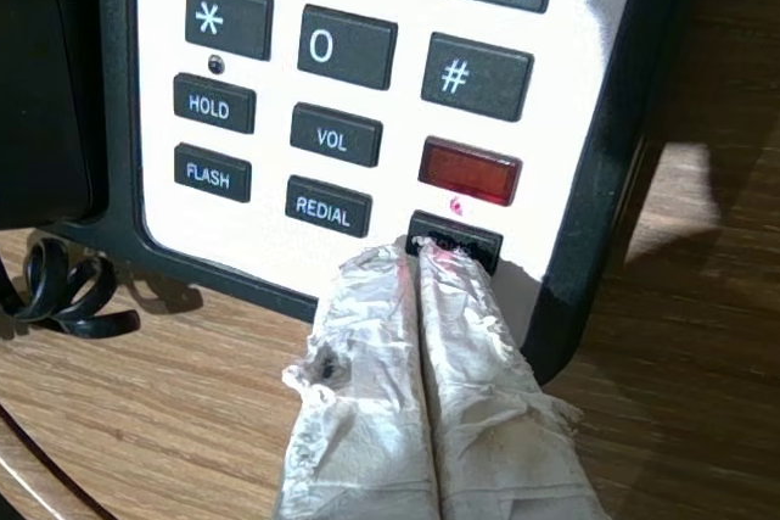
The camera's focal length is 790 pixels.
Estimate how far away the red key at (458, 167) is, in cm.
11.4
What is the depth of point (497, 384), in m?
0.096
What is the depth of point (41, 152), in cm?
12.8
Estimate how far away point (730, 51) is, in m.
0.117
